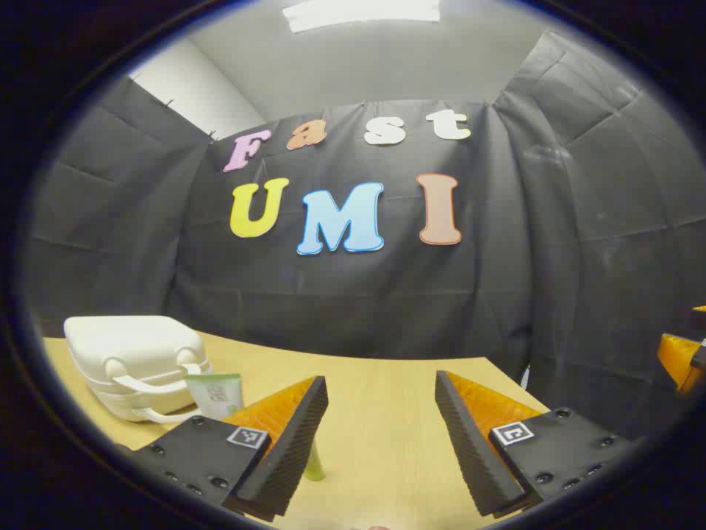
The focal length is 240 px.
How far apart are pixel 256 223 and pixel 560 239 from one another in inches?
54.00

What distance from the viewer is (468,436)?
0.061 meters

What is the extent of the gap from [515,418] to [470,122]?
4.321 feet

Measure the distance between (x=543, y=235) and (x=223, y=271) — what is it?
1.472 metres

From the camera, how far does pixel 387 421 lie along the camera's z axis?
28.6 centimetres

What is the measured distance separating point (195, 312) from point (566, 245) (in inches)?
72.64

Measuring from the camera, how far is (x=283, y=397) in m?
0.107

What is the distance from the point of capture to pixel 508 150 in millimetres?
768

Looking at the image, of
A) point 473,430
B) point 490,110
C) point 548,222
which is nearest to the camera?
point 473,430

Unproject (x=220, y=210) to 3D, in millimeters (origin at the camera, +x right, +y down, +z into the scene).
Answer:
(-784, -364, 1199)

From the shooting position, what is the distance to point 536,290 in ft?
2.204

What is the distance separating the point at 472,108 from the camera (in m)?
0.880

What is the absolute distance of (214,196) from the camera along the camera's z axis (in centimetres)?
123.9

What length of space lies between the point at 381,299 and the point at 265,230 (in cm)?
68.0

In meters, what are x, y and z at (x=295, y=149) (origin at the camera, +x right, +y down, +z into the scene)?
(-0.342, -0.734, 1.160)

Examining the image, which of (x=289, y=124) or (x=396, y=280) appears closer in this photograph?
(x=396, y=280)

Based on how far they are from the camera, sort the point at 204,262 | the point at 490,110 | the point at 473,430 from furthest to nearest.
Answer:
the point at 204,262
the point at 490,110
the point at 473,430

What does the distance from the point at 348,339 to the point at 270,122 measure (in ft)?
5.260

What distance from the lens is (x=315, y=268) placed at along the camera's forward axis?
98.7 centimetres

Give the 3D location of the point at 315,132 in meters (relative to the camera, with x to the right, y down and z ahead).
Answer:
(-0.241, -0.871, 1.157)

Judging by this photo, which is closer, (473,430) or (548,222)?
(473,430)

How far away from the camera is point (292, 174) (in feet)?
3.688

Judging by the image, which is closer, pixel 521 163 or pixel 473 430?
pixel 473 430
